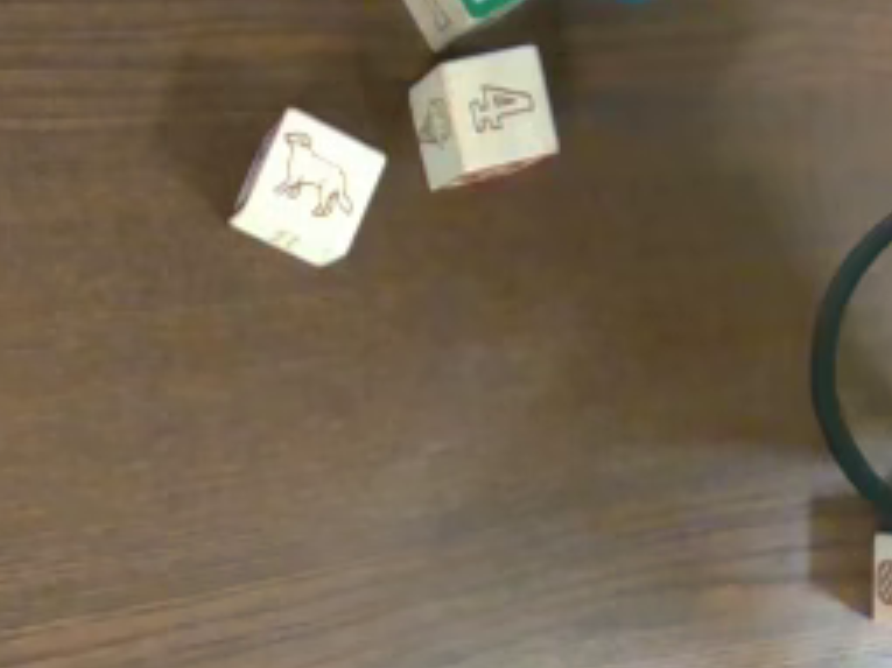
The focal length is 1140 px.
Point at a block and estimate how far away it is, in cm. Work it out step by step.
Location: (316, 173)
Opposite edges: (282, 246), (335, 131)
Size in pixels = sqrt((335 - 282)**2 + (246 - 131)**2) = 127 px
True size ~ 3.3 cm
Depth = focal length * true size / size in pixels = 1140 * 3.3 / 127 = 29.6 cm
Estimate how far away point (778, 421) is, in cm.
37.1
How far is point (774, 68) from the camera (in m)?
0.363
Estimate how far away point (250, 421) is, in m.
0.335
